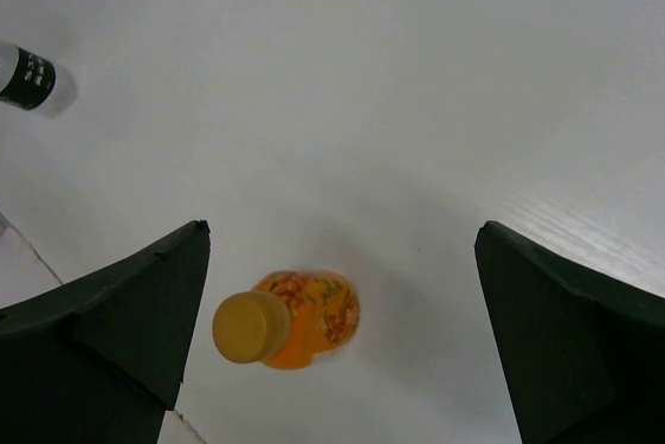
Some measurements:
Compared to 0.032 metres, is the orange bottle wider? Reply YES or NO.
YES
